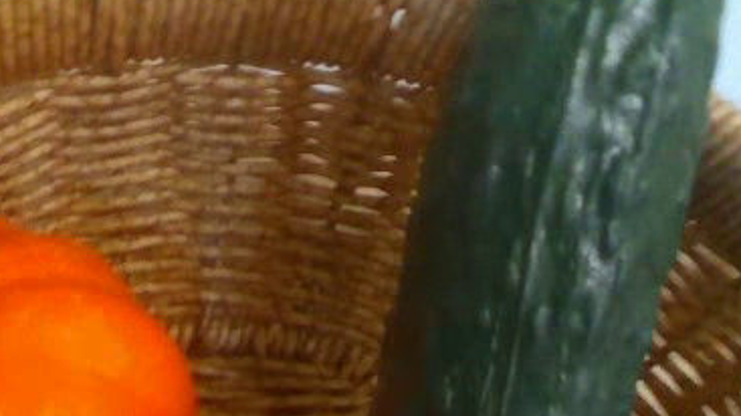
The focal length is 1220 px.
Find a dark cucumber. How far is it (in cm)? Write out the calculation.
Location: (562, 158)
Edge pixels: (396, 302), (643, 355)
Size in the image = √((643 - 396)² + (355 - 302)²) = 253 px
Actual size ≈ 3.0 cm
Distance from the camera = focal length · actual size / size in the image = 1220 · 3.0 / 253 = 14.5 cm
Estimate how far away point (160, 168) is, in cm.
24.1
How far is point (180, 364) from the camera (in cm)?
20.0
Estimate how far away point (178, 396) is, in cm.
19.7
